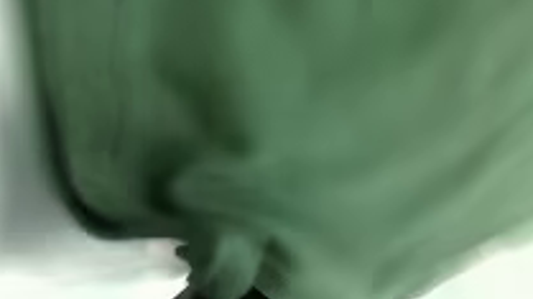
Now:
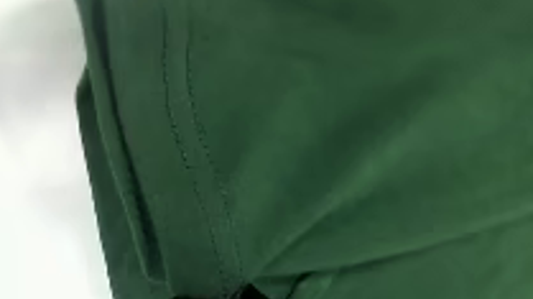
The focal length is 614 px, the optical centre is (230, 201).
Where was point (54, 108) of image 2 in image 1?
out of view
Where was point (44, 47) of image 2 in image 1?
out of view
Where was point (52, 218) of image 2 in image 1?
out of view
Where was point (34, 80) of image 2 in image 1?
out of view
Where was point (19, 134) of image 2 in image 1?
out of view
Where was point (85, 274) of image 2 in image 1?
out of view
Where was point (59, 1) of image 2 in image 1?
out of view
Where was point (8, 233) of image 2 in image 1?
out of view
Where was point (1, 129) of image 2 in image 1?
out of view
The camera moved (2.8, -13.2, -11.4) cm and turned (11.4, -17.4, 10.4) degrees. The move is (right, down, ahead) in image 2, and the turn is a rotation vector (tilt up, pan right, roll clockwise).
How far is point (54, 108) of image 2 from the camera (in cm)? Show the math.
Same point in image 1: out of view, so can't triangulate
Depth by eye ≈ 17.6 cm
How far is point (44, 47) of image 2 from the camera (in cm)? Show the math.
Same point in image 1: out of view, so can't triangulate
Depth by eye ≈ 17.0 cm
